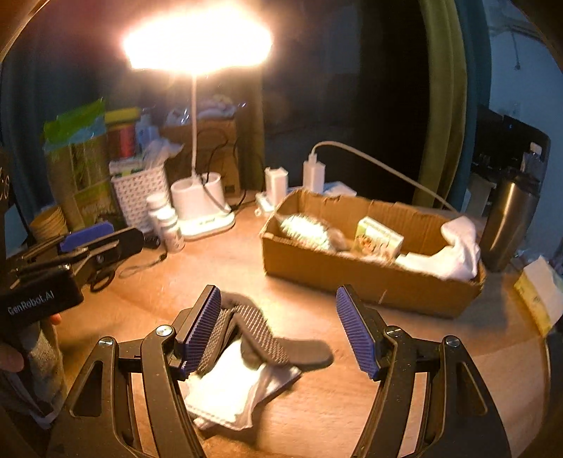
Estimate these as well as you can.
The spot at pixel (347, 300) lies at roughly 101 millimeters from the camera.
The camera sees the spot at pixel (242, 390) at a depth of 134 millimeters.
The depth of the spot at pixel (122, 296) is 229 millimeters.
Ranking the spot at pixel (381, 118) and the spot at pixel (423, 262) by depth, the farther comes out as the spot at pixel (381, 118).
